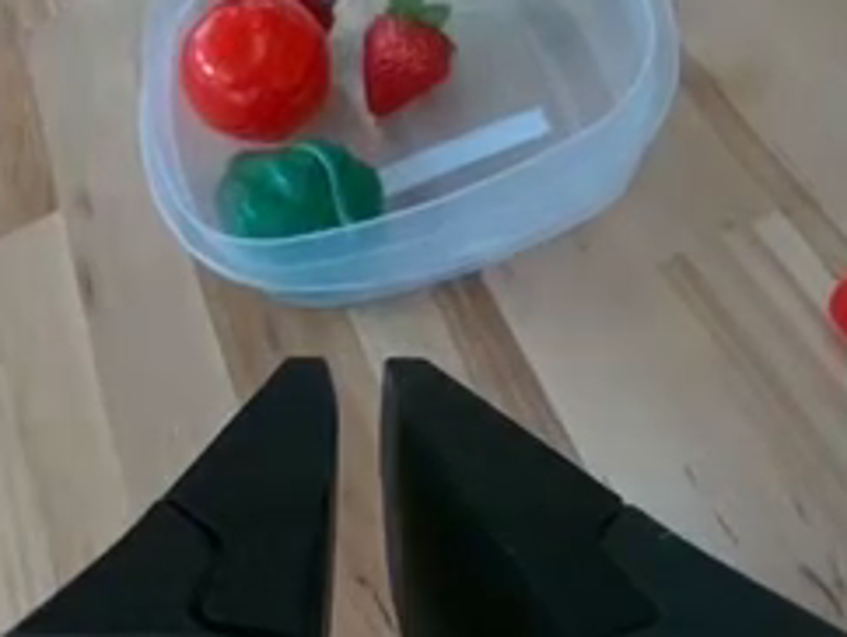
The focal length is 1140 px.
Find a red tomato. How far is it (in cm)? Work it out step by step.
Position in the image: (260, 68)
Edge pixels: (180, 68), (327, 68)
Size in pixels = 327 - 180 = 147 px
Real size ≈ 5.3 cm
Depth = focal length · real size / size in pixels = 1140 · 5.3 / 147 = 41.1 cm
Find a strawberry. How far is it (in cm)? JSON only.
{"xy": [407, 50], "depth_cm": 39.4}
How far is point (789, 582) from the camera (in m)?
0.276
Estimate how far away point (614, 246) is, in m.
0.347
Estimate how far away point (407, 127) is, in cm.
40.2
